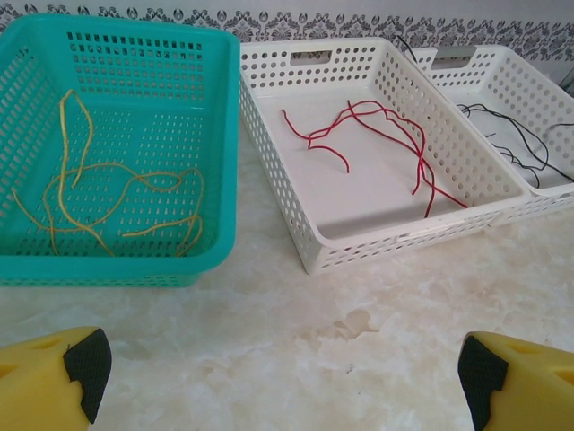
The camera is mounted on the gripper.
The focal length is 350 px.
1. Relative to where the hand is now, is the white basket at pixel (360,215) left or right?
Right
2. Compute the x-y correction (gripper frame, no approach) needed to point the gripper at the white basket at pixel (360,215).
3.7 in right, then 4.5 in down
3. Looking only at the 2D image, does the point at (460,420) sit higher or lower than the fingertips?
Lower
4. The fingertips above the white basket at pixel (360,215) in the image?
No
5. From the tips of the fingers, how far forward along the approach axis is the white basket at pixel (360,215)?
12.6 in
